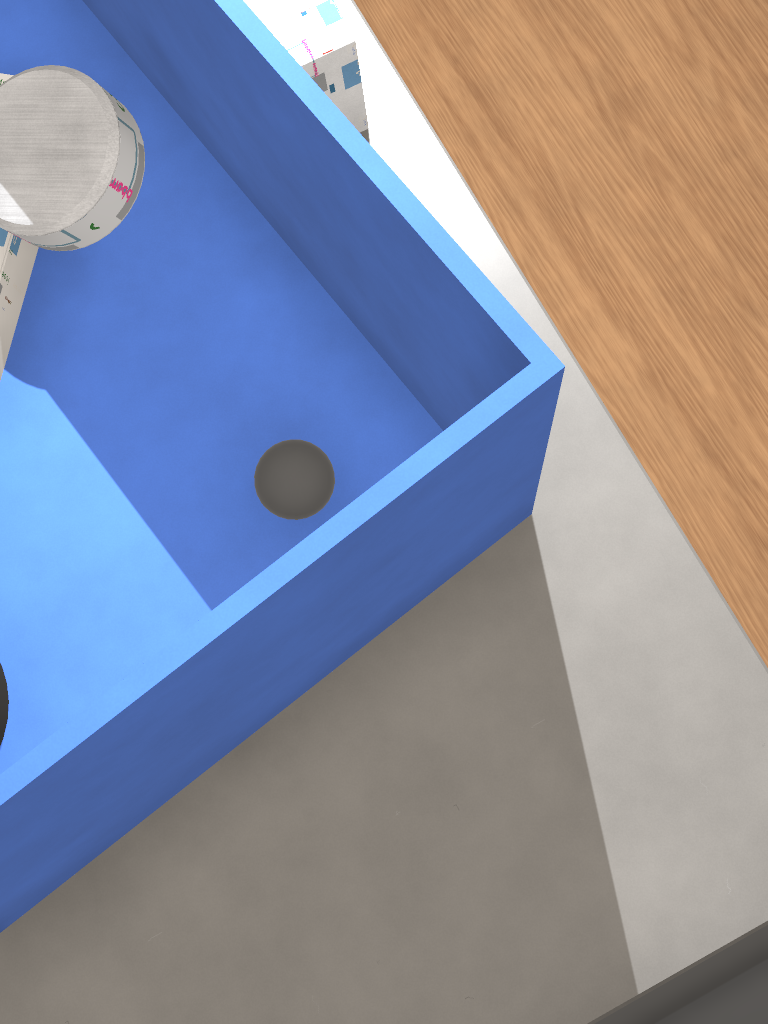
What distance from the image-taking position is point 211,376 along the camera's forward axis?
2.100ft

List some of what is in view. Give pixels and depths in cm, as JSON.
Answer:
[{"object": "ball", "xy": [294, 479], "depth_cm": 58.4}]

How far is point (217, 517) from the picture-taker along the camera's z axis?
24.52 inches

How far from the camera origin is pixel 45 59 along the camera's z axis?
0.689m

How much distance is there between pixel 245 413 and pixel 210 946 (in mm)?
263

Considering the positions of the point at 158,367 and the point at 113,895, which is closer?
the point at 113,895

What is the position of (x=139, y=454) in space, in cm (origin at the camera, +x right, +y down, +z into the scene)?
(-12.7, -3.0, 63.3)

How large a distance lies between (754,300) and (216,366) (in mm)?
1127

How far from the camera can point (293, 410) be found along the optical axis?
2.076 ft

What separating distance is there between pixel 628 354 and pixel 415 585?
3.603 ft

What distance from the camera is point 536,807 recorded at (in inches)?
22.97

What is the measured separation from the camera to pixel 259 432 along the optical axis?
631mm

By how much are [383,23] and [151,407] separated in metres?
1.259

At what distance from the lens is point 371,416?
2.064ft

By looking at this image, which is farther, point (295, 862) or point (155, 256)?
point (155, 256)

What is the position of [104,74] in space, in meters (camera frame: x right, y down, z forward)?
(-0.157, -0.245, 0.684)

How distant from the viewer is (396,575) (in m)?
0.508

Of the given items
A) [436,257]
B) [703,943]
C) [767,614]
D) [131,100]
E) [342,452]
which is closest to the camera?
[436,257]
